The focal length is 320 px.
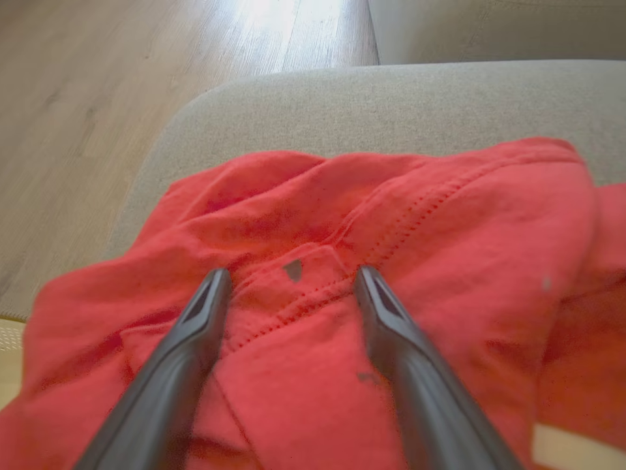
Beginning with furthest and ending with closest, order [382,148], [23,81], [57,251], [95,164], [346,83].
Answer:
[23,81]
[95,164]
[57,251]
[346,83]
[382,148]

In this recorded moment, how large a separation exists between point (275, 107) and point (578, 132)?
18.3cm

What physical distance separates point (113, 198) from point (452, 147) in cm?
74.1

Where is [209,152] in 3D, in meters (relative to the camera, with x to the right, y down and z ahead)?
(-0.072, -0.057, 0.214)

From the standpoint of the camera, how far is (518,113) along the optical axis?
19.1cm

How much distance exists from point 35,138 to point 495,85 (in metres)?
1.058

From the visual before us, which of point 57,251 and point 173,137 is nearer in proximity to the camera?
point 173,137

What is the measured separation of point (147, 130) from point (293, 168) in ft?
2.550

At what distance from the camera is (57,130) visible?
2.604 feet

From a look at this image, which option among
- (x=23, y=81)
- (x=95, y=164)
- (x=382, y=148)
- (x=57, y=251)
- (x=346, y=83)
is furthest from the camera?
(x=23, y=81)

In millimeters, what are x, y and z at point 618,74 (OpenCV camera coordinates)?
(197, -104, 205)

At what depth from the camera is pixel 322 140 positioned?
19.8 centimetres

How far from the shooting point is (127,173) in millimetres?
720

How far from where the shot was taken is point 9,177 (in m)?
0.737

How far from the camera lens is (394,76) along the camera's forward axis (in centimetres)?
22.5

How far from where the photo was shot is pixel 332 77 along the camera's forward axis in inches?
9.37

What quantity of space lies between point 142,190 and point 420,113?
0.189 meters

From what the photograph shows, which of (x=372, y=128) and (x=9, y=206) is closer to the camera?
(x=372, y=128)

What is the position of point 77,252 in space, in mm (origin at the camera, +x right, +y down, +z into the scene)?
(-500, 39, 636)

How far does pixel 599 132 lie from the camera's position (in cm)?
17.7

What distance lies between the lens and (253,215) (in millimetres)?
131

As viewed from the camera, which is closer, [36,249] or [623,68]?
[623,68]
